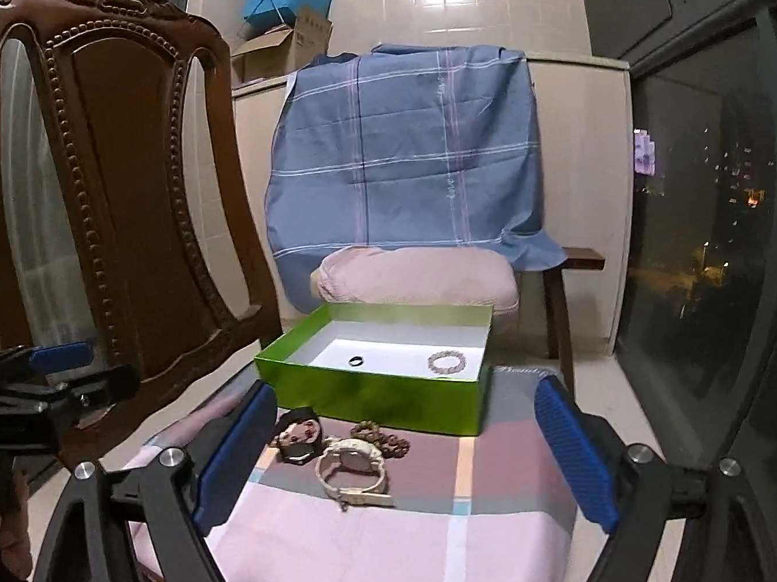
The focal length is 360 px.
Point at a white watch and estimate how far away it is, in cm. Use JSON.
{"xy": [350, 454], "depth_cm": 30.3}
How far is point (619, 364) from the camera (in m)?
1.173
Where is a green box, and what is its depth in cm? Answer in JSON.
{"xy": [392, 391], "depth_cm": 35.7}
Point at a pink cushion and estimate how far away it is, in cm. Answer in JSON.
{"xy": [354, 274], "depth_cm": 68.0}
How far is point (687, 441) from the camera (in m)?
0.644
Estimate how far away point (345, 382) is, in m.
0.371
